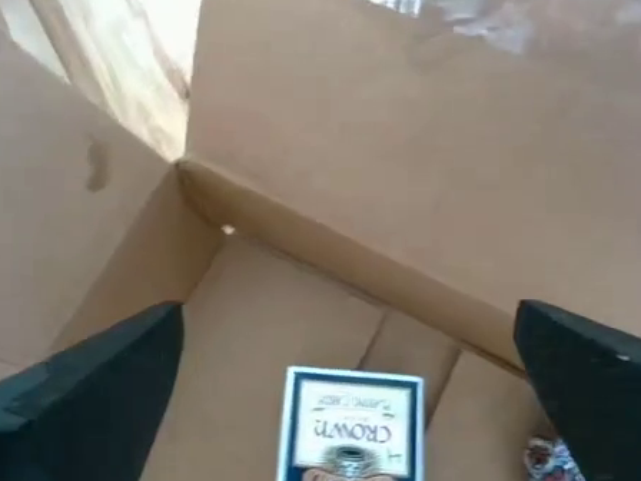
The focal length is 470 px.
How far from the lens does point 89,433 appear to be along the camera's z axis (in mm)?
68

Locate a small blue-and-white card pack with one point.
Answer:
(349, 433)

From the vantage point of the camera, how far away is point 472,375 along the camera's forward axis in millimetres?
257

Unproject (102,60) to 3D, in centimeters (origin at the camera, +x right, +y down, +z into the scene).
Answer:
(-16.1, -13.3, 33.9)

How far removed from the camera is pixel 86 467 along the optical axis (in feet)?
0.222

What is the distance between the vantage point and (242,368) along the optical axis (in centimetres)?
27.0

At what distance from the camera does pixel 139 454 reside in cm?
8.5

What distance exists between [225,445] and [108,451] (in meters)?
0.203

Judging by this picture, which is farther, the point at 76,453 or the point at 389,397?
the point at 389,397

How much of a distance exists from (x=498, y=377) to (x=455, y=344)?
0.028 meters

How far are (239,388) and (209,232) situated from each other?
0.103 m

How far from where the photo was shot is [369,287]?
0.273m

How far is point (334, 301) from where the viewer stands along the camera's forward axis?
0.906 feet

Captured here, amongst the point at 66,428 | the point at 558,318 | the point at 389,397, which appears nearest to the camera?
the point at 66,428

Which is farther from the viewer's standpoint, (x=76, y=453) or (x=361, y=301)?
(x=361, y=301)

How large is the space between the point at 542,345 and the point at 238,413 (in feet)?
0.673

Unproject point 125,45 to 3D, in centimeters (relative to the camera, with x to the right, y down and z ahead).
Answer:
(-14.5, -14.5, 34.1)

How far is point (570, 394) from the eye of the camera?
0.089 metres
